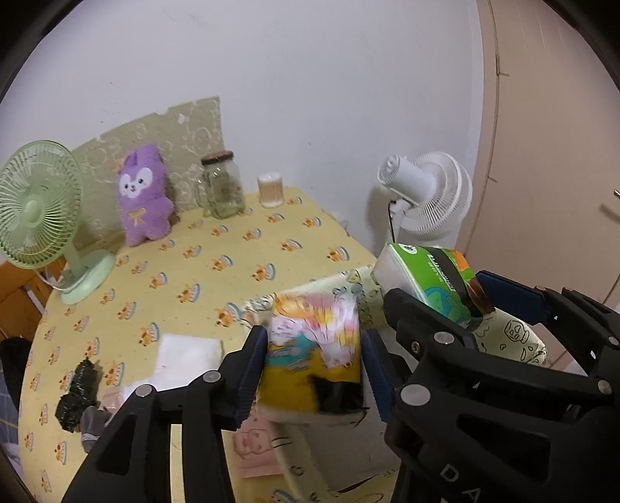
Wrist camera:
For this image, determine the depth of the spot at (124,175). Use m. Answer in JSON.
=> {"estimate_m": 0.374}
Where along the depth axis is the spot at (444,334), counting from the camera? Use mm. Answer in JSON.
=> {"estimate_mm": 67}
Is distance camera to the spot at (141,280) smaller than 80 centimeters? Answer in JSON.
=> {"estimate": true}
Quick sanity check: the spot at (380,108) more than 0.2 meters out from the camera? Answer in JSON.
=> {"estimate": true}
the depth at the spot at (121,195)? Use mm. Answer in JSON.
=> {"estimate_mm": 380}
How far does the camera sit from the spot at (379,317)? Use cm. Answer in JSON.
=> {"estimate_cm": 21.9}
